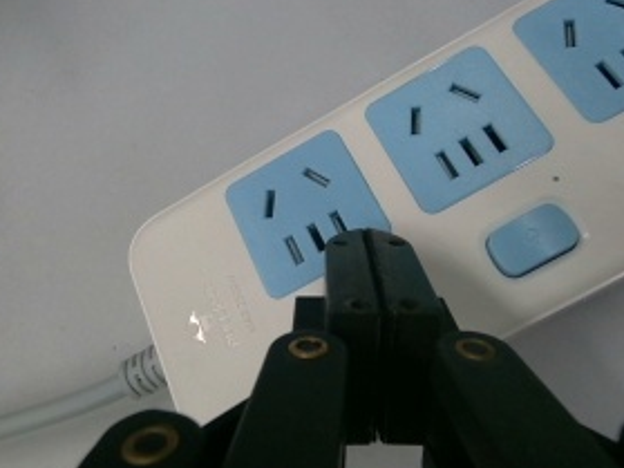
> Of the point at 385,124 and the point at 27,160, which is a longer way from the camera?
point at 27,160
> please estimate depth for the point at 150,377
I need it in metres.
0.133
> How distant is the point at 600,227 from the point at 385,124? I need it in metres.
0.054
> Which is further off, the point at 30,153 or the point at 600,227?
point at 30,153
